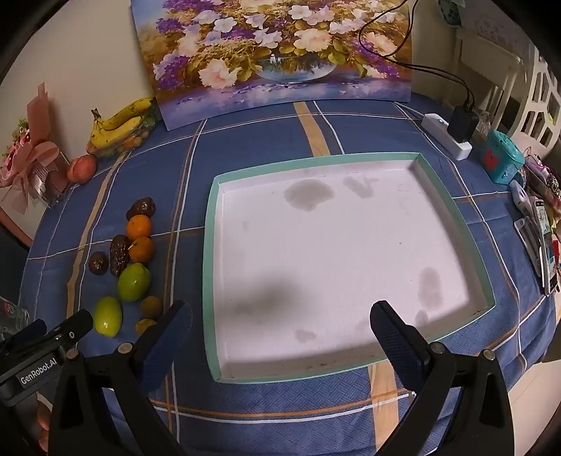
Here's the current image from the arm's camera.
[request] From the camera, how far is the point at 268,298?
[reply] The depth is 205 mm.
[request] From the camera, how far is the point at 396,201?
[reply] The depth is 244 mm.
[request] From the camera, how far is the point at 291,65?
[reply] The depth is 331 mm.
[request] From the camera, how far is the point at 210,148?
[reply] The depth is 335 mm.
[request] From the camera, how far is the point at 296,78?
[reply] The depth is 355 mm.
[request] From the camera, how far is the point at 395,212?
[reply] The depth is 237 mm.
